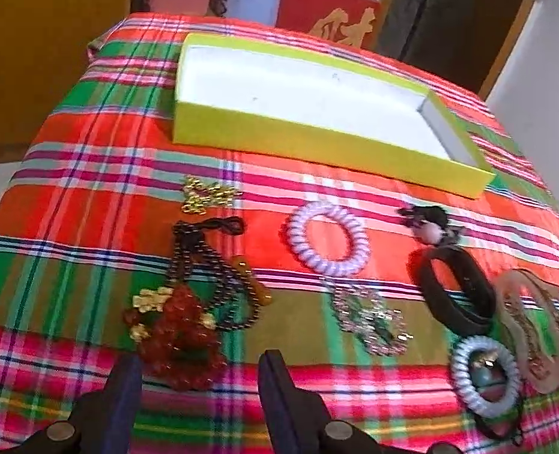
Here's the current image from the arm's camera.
Q1. How far are the point at (461,74) and the point at (77,126) from each other, in mm? Roughly is fine. Say it as you would aloud.
A1. two thousand two hundred seventy-three millimetres

Q2. Distance from the point at (335,6) to the point at (363,4), in mm? Roughly is fine. Say it as you would aloud.
A2. one hundred twenty-one millimetres

Q3. Report the depth value at the point at (363,4). In mm, please. Roughly is fine. Say it as you would aloud.
A3. one thousand one hundred fifty-one millimetres

